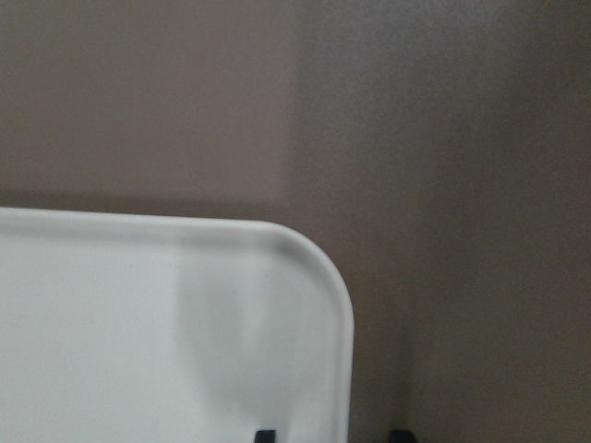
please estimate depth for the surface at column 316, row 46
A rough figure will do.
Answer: Approximately 16 centimeters
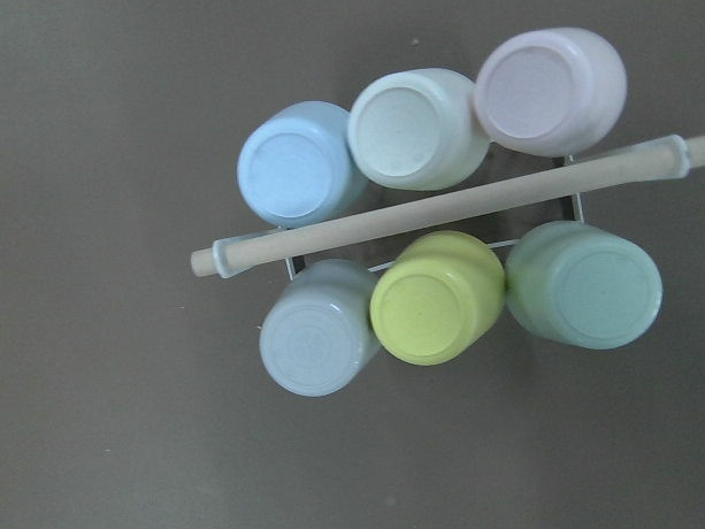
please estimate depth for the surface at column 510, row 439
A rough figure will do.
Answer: Approximately 44 centimeters
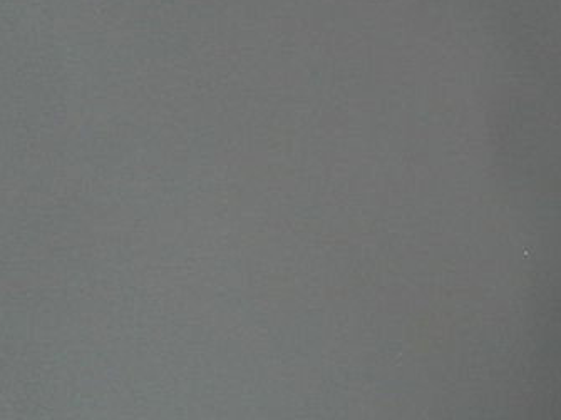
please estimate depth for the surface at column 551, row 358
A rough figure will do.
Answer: Approximately 35 centimeters
